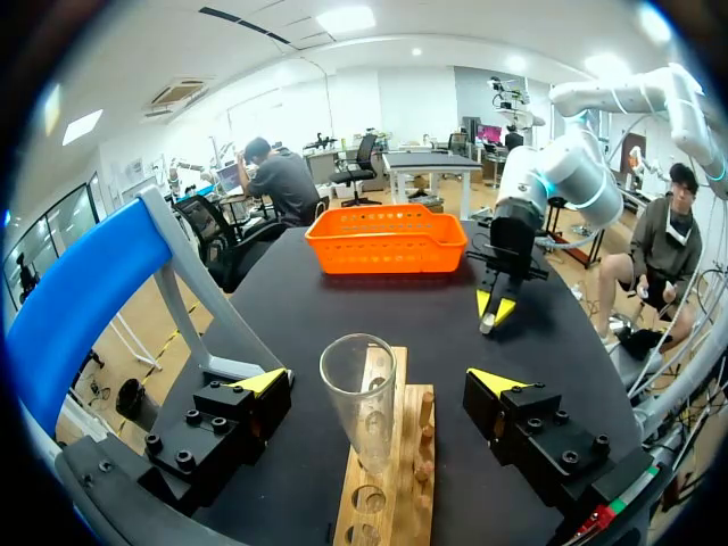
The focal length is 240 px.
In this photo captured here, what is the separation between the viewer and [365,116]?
4.047 meters

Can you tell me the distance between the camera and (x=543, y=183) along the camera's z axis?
12.98 inches

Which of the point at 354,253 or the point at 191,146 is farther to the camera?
the point at 191,146

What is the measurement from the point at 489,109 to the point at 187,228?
5.840 metres

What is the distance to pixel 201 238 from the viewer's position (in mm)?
1081

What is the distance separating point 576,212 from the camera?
2814mm

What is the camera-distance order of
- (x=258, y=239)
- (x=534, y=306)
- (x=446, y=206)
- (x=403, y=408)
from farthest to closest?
1. (x=446, y=206)
2. (x=258, y=239)
3. (x=534, y=306)
4. (x=403, y=408)

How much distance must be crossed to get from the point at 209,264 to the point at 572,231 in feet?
11.966

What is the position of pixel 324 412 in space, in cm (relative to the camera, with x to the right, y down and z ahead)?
(-5.9, 14.9, 24.9)

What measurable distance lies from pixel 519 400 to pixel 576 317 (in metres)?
0.392

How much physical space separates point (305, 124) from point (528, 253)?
543.8cm

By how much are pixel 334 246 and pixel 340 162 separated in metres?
3.540

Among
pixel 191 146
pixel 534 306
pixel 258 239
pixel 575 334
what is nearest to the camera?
pixel 575 334

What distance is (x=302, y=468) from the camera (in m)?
0.192

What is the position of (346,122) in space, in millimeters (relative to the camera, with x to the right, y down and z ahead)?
(-592, -3341, 4130)

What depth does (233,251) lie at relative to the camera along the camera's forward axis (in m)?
0.962

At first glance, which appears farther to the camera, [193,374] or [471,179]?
[471,179]

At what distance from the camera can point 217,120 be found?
405.7 cm

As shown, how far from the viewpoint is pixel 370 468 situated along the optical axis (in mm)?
165

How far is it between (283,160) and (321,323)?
1.503m

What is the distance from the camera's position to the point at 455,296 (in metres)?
0.391

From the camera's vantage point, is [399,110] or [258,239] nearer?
[258,239]

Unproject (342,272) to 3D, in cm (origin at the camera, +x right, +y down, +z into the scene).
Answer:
(-6.3, -2.4, 47.0)
